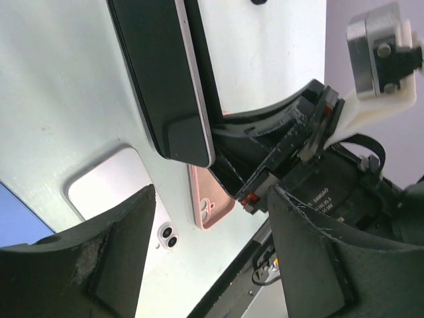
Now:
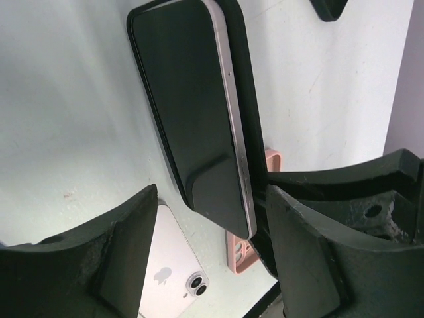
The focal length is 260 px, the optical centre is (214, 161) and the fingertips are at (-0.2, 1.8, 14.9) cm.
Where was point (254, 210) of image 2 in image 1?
[212, 137]
